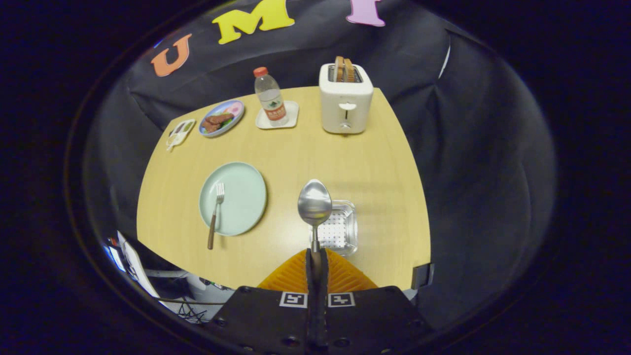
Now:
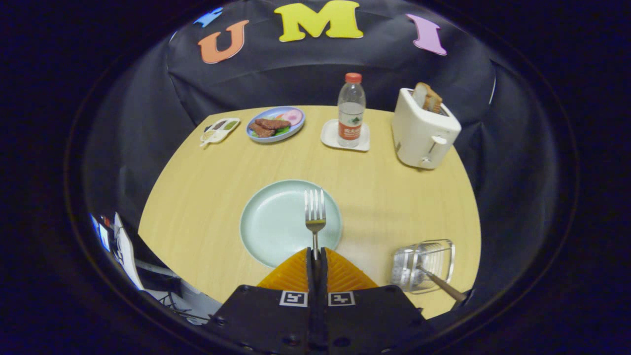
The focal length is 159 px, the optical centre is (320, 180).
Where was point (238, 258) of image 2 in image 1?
[205, 232]
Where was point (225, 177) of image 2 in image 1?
[188, 171]
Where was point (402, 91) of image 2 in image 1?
[322, 68]
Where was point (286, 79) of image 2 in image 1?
[229, 75]
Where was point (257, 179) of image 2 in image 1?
[210, 168]
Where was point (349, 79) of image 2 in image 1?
[257, 74]
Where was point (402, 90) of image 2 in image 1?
[323, 67]
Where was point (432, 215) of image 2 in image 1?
[359, 177]
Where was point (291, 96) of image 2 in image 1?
[236, 88]
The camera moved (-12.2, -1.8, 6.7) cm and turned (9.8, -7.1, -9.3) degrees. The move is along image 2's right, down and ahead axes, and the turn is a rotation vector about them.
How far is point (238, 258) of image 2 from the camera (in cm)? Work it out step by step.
Match in image 1: (205, 232)
Lens distortion: too large to triangulate
Depth by eye: about 25.8 cm
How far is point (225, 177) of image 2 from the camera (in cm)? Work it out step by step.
Match in image 1: (188, 171)
Lens distortion: too large to triangulate
Depth by eye: about 39.6 cm
